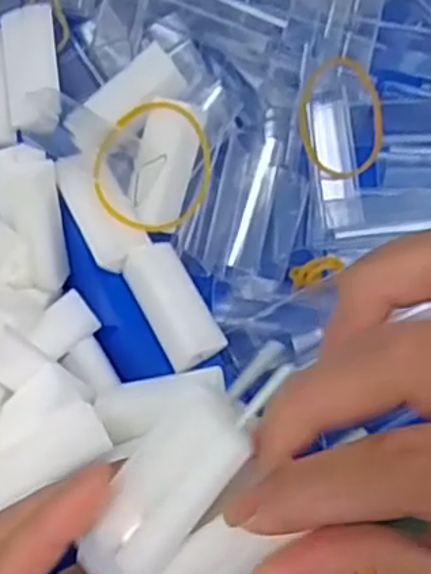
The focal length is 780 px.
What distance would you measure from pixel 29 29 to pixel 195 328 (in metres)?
0.14

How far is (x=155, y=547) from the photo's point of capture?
18.6 centimetres

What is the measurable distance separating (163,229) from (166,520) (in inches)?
5.31

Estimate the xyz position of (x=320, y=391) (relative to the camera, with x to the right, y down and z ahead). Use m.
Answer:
(0.024, 0.024, 0.180)

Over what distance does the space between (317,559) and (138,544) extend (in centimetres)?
4.4

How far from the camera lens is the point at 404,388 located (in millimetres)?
172

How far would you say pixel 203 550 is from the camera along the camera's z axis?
0.19 m

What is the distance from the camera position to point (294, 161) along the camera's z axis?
1.074ft

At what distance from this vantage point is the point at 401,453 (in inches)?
6.38

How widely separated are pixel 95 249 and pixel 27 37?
0.298 ft

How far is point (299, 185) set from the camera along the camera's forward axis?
327 mm

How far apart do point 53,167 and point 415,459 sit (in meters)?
0.18

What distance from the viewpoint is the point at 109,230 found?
0.949 ft

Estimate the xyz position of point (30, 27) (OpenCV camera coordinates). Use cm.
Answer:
(-7.2, -9.8, 31.4)

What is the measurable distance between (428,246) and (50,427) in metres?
0.14

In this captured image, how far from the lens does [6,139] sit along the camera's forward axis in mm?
307

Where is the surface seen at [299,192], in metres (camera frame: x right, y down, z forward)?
(0.033, -0.036, 0.327)

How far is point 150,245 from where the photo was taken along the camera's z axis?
0.29 meters
